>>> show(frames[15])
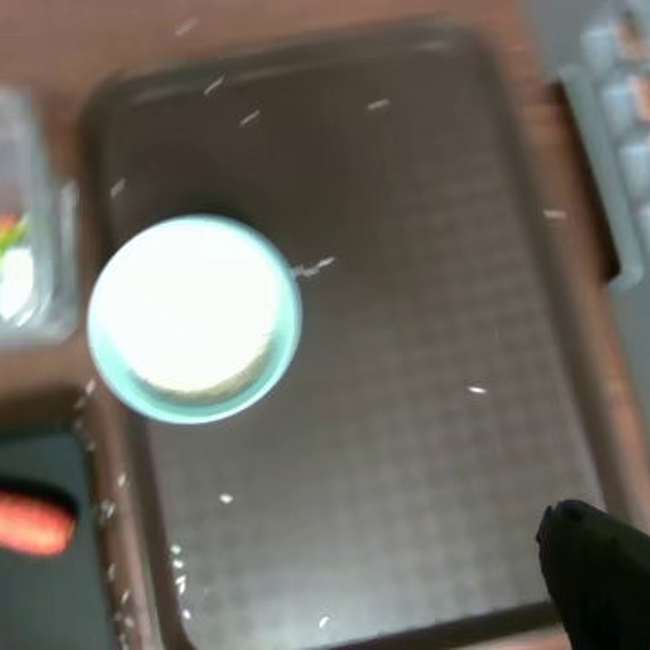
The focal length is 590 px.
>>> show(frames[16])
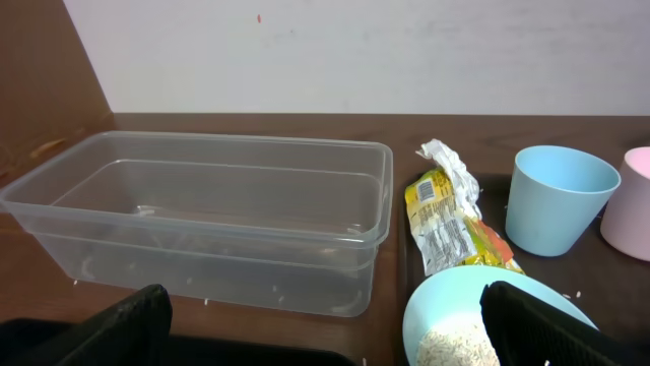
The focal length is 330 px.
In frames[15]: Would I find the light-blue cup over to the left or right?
Left
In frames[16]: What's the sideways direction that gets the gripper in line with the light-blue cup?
Right
